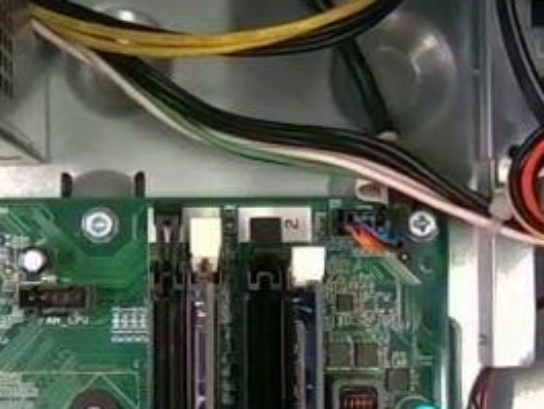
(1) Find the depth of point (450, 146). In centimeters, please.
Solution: 20 cm.
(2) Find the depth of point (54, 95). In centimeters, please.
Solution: 19 cm.
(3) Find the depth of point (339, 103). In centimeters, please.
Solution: 20 cm.
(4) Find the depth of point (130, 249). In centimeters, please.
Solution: 18 cm.
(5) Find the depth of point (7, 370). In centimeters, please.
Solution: 18 cm.
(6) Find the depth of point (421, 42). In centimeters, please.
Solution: 20 cm.
